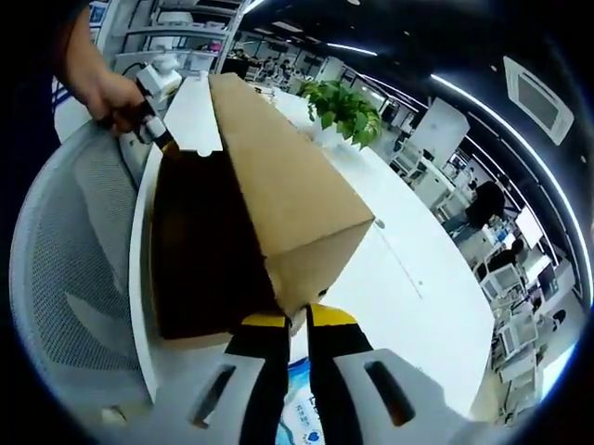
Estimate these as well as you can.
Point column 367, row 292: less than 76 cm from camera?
yes
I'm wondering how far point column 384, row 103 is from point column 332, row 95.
5967 mm
